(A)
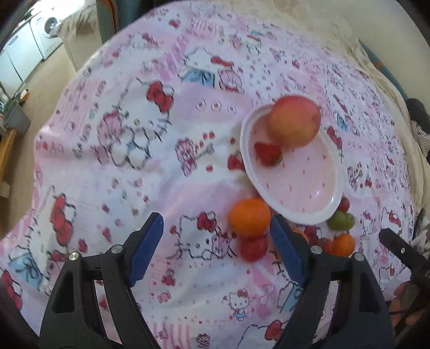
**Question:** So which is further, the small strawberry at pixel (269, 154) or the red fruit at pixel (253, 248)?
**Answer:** The small strawberry.

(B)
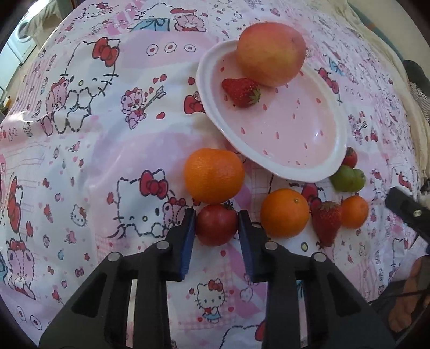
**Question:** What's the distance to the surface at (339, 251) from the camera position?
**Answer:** Roughly 144 mm.

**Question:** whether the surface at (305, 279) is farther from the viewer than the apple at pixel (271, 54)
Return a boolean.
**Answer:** False

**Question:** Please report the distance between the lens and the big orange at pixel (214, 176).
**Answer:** Roughly 105 mm.

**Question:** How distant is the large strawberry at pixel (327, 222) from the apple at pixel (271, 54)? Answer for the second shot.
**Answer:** Roughly 168 mm.

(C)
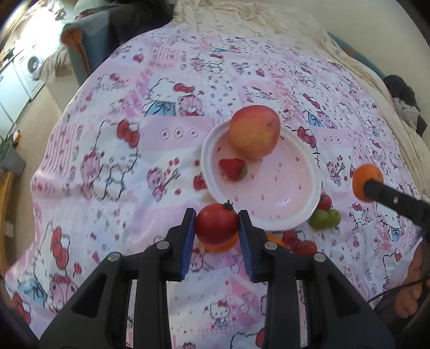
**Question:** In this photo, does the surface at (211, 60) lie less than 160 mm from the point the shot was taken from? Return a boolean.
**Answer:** False

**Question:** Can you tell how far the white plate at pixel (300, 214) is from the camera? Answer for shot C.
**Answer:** Roughly 207 mm.

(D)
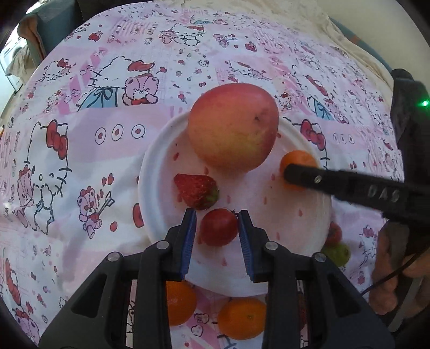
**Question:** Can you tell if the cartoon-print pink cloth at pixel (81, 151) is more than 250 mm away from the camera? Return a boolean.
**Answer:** False

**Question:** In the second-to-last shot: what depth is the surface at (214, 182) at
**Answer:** Roughly 215 mm.

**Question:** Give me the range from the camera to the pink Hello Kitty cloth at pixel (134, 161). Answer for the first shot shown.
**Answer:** Roughly 174 mm.

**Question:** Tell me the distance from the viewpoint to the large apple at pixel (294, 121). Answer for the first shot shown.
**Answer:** Roughly 186 mm.

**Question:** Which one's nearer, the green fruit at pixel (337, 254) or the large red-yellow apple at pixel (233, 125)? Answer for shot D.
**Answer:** The large red-yellow apple.

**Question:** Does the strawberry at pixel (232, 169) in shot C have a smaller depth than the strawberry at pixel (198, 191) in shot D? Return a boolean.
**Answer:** False

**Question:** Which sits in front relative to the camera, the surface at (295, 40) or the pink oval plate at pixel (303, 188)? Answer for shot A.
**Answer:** The pink oval plate at pixel (303, 188).

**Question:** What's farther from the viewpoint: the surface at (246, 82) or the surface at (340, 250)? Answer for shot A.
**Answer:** The surface at (246, 82).

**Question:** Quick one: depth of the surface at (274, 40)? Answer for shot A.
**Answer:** Roughly 363 mm.

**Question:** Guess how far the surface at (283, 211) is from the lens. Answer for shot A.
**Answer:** Roughly 183 mm.

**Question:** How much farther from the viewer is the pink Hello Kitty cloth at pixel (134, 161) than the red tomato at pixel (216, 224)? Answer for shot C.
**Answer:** Roughly 113 mm.

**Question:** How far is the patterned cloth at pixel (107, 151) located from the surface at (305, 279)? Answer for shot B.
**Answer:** Roughly 163 mm.

